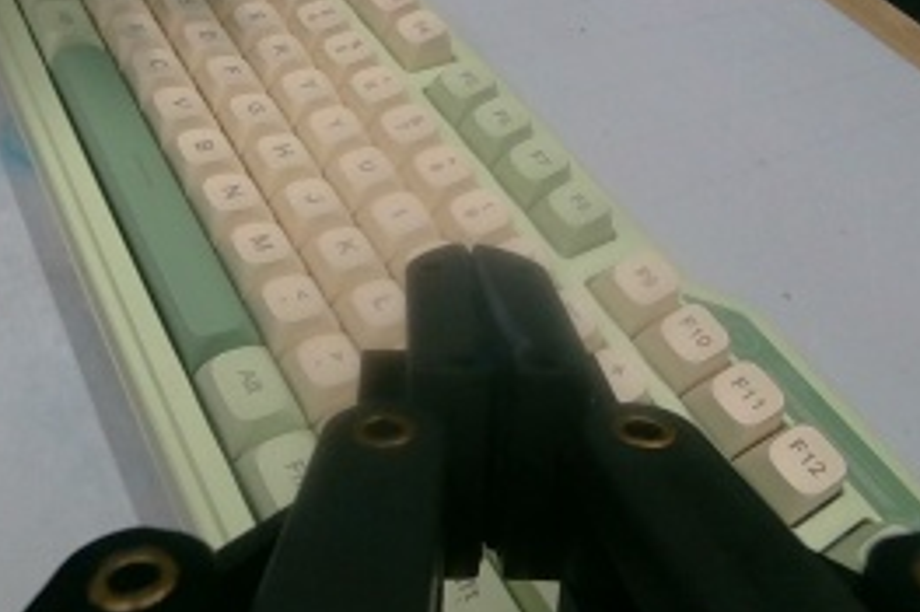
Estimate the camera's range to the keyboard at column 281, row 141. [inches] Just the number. 8.4
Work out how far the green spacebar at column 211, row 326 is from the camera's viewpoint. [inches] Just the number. 6.8
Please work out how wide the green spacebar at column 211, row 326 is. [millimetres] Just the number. 17
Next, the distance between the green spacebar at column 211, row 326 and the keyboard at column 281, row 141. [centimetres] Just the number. 6.5
